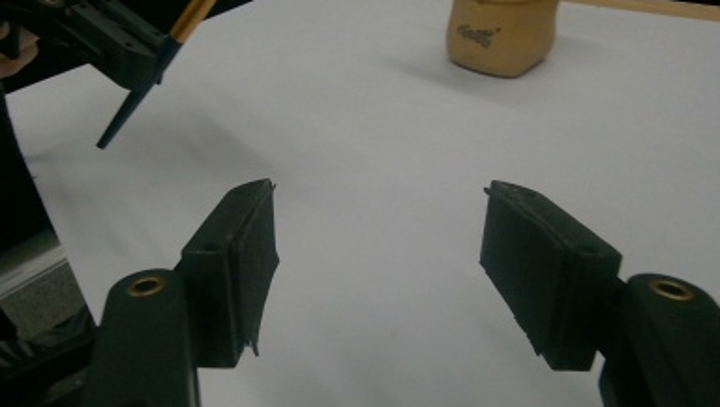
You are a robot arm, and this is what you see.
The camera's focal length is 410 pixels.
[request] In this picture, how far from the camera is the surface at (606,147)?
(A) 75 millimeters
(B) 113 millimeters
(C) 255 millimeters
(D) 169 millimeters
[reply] C
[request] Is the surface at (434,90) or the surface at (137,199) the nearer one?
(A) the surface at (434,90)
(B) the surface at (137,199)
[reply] B
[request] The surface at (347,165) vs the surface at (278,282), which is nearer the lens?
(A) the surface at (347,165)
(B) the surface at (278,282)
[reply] B
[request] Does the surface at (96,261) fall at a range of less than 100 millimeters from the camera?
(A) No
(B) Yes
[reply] A
